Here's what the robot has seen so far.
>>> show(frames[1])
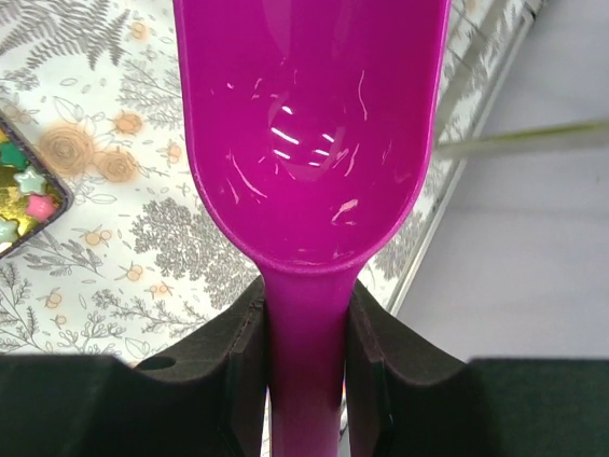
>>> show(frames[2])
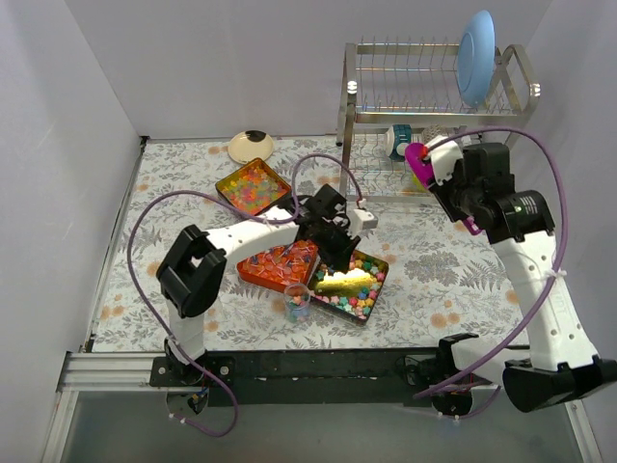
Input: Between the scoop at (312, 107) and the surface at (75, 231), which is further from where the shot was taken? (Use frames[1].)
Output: The surface at (75, 231)
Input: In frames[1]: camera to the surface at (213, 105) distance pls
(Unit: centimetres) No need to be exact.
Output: 10 centimetres
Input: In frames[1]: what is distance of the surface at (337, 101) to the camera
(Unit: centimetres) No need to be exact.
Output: 10 centimetres
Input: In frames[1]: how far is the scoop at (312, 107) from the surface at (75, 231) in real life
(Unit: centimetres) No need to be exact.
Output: 33 centimetres
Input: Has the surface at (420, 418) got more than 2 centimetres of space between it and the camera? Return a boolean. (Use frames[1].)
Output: True
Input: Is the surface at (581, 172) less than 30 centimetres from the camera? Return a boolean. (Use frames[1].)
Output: False
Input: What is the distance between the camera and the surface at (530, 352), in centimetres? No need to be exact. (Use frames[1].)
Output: 38 centimetres
